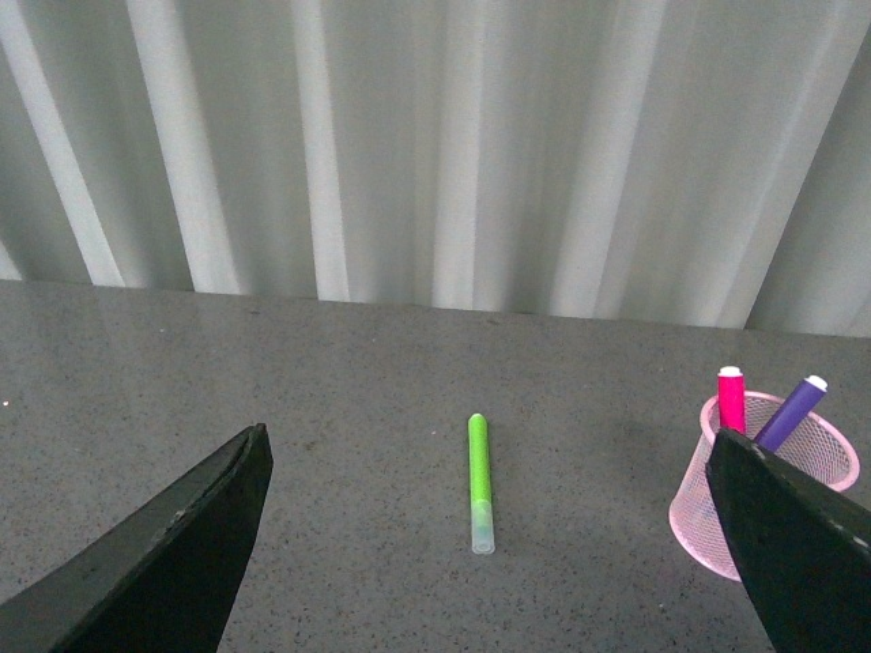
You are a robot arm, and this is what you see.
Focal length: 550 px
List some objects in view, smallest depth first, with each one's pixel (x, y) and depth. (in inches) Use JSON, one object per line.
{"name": "pink marker", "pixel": [731, 381], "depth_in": 12.2}
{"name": "purple marker", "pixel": [811, 389], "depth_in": 13.8}
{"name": "green marker", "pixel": [482, 527], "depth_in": 15.2}

